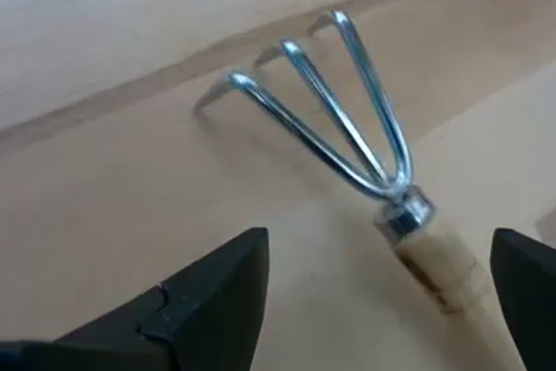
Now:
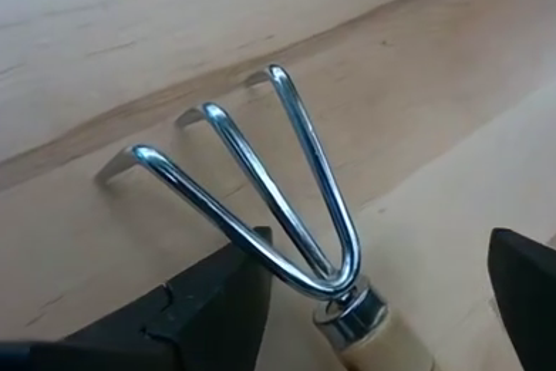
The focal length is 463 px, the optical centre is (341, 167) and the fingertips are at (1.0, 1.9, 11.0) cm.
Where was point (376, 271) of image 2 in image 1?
[428, 185]
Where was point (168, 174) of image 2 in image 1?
[260, 97]
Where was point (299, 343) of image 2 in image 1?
[363, 242]
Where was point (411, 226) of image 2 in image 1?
[463, 153]
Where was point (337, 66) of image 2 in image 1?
[400, 14]
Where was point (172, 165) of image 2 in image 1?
[263, 90]
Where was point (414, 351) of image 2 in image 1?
[458, 248]
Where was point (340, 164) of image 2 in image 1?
[400, 101]
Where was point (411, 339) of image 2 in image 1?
[455, 238]
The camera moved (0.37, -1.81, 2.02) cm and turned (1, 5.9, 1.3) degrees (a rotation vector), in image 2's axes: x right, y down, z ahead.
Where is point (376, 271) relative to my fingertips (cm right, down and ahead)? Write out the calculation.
Match in image 1: (428, 185)
Lens distortion: small
With the camera's turn undone = (428, 185) rotated by (-1, -5.9, -1.3) degrees = (380, 191)
Disparity in y = 191 - 271 = -80 px
Pixels from centre = 191 - 167 = 24 px
Depth = (focal length * move down - pixels from centre * move ahead) / disparity = (463 * (-1.81) - 24 * 2.02) / (-80) = (-838.03 - 48.48) / (-80) = -886.51 / (-80) = 11.1 cm
Right of the camera = (x - centre x) * depth / focal length = (376 - 341) * 11.1 / 463 = 0.8 cm
Down from the camera = (y - centre y) * depth / focal length = (271 - 167) * 11.1 / 463 = 2.5 cm
From the fingertips = (right, down, depth) - fingertips = (0.8, 2.5, 11.1) - (1.0, 1.9, 11.0) = (-0.2, 0.6, 0.1) cm
Between the fingers? yes
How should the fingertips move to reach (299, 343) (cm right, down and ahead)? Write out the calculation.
Match in image 1: (363, 242)
Lens distortion: small
With the camera's turn undone = (363, 242) rotated by (-1, -5.9, -1.3) degrees = (317, 250)
Disparity in y = 250 - 343 = -93 px
Pixels from centre = 250 - 167 = 83 px
Depth = (focal length * move down - pixels from centre * move ahead) / disparity = (463 * (-1.81) - 83 * 2.02) / (-93) = (-838.03 - 167.66) / (-93) = -1005.69 / (-93) = 10.8 cm
Right of the camera = (x - centre x) * depth / focal length = (299 - 341) * 10.8 / 463 = -1.0 cm
Down from the camera = (y - centre y) * depth / focal length = (343 - 167) * 10.8 / 463 = 4.1 cm
From the fingertips = (right, down, depth) - fingertips = (-1.0, 4.1, 10.8) - (1.0, 1.9, 11.0) = (-2.0, 2.2, -0.2) cm
Between the fingers? no
